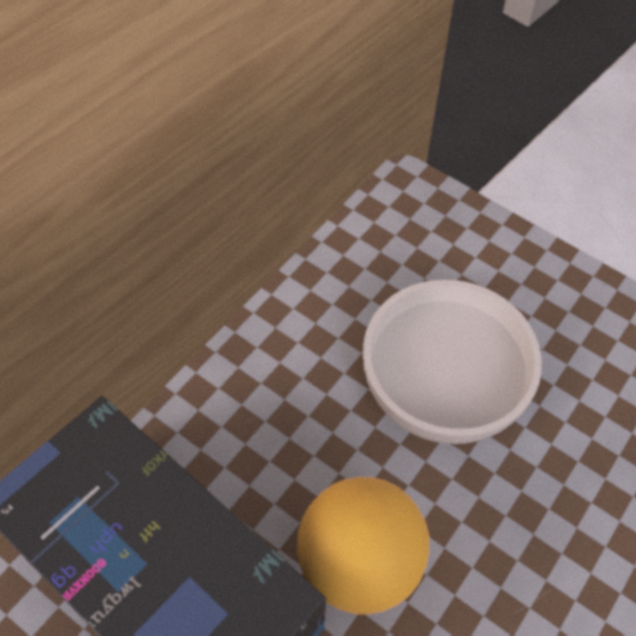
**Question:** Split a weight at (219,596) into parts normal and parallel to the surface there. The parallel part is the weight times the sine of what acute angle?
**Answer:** 0°

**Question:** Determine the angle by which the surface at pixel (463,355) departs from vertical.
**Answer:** 90°

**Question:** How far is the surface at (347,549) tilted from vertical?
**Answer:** 65°

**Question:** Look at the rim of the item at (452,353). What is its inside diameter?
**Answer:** 99 mm

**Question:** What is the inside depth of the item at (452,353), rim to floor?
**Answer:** 15 mm

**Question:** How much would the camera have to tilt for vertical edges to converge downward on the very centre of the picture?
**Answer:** 32°

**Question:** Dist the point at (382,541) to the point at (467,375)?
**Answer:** 147 mm

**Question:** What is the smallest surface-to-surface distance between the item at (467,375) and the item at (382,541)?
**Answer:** 46 mm

